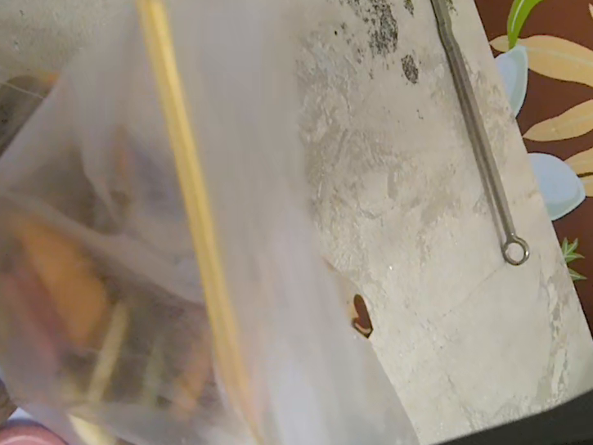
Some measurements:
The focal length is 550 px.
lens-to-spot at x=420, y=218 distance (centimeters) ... 35.0
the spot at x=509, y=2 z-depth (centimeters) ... 51.9
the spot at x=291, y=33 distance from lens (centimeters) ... 30.8
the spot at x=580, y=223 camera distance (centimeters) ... 53.4
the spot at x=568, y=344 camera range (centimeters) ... 45.4
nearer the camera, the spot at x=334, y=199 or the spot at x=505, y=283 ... spot at x=334, y=199
